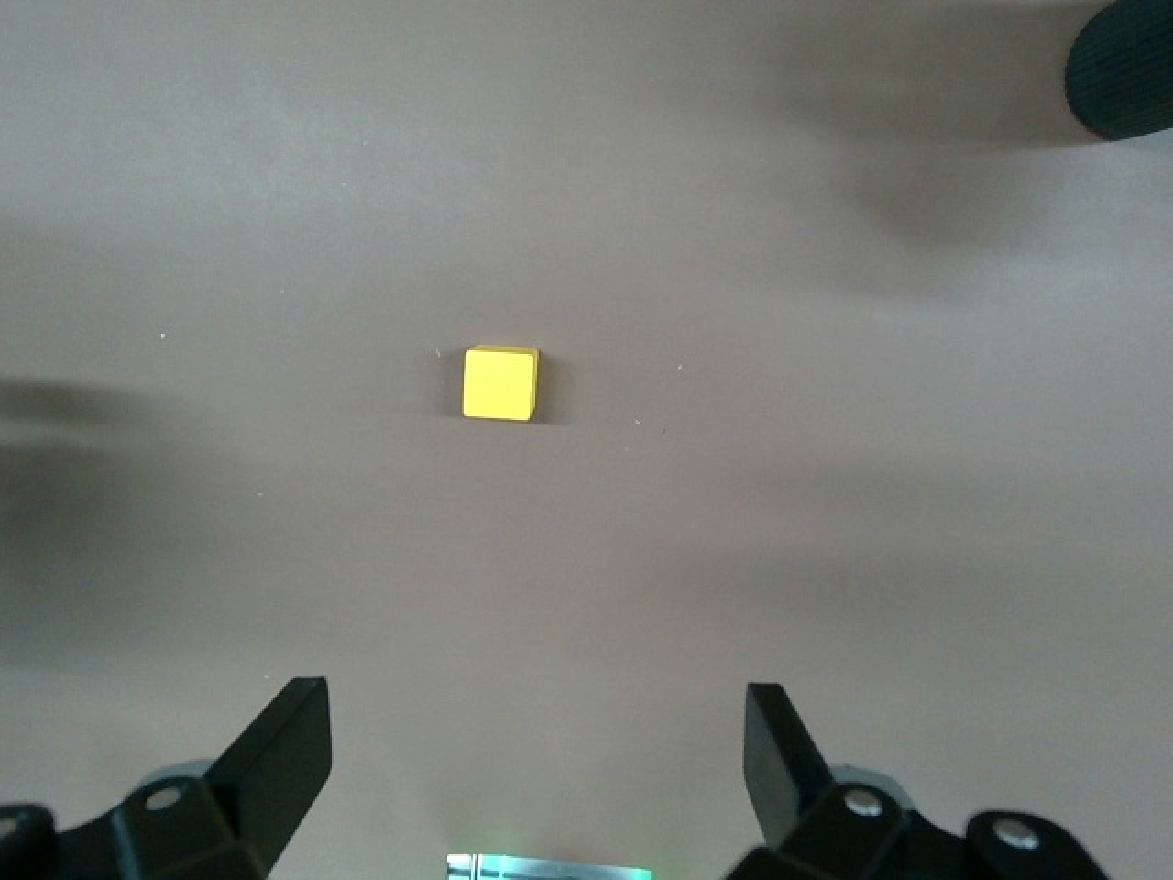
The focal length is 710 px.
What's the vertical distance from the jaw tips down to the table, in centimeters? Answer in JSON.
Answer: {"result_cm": 41.9}
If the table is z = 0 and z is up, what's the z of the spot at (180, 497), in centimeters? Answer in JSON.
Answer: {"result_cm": 0.0}
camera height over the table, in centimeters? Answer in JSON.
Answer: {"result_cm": 56.4}
